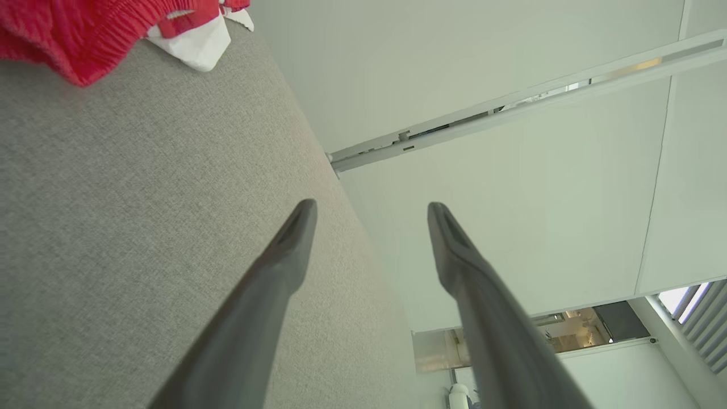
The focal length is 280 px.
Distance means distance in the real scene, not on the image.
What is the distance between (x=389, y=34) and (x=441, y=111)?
0.816 feet

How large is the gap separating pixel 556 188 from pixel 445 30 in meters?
0.648

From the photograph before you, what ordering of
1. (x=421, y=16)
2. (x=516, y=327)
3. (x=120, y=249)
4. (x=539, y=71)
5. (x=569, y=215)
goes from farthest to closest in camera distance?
(x=569, y=215)
(x=539, y=71)
(x=421, y=16)
(x=120, y=249)
(x=516, y=327)

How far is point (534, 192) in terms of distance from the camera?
94.2 centimetres

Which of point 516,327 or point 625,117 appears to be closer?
point 516,327

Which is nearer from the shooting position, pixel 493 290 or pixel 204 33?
pixel 493 290

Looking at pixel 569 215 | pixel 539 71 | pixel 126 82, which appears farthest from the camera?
pixel 569 215

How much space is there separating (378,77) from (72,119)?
70.1 cm

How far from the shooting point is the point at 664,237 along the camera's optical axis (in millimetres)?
1014

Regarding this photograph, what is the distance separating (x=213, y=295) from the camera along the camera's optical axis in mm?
198

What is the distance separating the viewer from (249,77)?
310mm

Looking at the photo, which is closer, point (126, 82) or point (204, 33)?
point (126, 82)

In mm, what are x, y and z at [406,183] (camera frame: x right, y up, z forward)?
(149, 43, 949)

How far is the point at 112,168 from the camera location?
0.509 feet

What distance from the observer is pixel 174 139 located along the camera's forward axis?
0.197 m

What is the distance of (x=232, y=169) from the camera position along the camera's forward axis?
244mm

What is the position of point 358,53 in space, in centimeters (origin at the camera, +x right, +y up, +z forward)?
(-1.2, 37.2, 72.0)

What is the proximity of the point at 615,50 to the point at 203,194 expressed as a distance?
38.53 inches

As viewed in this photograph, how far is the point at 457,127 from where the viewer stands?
2.726 ft

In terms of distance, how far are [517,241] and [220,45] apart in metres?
1.138

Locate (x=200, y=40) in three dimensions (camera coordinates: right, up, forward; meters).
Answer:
(-0.130, 0.124, 0.216)

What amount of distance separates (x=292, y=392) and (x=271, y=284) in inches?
9.49

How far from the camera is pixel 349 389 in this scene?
337 mm
